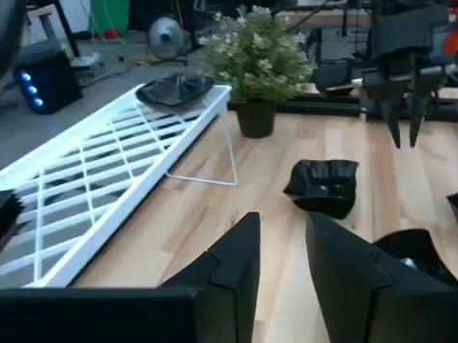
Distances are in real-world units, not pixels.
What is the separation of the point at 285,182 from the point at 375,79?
0.200 m

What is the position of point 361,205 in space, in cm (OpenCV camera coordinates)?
(18.1, 4.6, 40.8)

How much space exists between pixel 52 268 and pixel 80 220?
5.1cm

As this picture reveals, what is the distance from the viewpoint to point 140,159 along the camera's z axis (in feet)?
0.941

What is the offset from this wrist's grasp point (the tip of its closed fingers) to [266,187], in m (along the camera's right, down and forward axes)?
(0.038, 0.004, 0.362)

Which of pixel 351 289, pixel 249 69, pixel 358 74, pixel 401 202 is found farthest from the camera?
pixel 249 69

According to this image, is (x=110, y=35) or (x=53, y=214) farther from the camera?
(x=110, y=35)

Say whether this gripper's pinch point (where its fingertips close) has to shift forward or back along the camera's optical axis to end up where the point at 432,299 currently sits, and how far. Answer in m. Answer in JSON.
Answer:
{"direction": "back", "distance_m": 0.068}

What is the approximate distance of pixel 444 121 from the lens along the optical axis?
56.3 cm

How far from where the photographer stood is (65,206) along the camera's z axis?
0.247 m

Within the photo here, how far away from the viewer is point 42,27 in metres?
3.441

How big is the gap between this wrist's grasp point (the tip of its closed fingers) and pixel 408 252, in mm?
198

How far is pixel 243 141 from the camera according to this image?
0.597 meters

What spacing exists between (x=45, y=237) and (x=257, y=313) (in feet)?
0.651

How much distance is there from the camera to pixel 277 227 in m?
0.395

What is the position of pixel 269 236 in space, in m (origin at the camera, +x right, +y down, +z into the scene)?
(0.052, 0.081, 0.386)

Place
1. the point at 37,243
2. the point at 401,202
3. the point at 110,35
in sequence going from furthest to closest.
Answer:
1. the point at 110,35
2. the point at 401,202
3. the point at 37,243

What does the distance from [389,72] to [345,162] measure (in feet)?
0.428

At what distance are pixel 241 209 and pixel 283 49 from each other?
0.845 feet

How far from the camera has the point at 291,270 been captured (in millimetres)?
338

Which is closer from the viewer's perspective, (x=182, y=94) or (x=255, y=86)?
(x=182, y=94)

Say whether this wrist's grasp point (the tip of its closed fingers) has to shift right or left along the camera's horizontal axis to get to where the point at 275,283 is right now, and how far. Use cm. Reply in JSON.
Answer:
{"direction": "right", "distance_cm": 3.0}

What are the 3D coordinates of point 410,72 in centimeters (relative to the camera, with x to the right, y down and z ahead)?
(19.7, -10.8, 31.9)

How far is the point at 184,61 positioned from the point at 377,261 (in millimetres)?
4328

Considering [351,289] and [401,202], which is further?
[401,202]

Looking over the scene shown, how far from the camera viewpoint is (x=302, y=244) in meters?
0.366

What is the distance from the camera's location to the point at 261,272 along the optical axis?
1.118ft
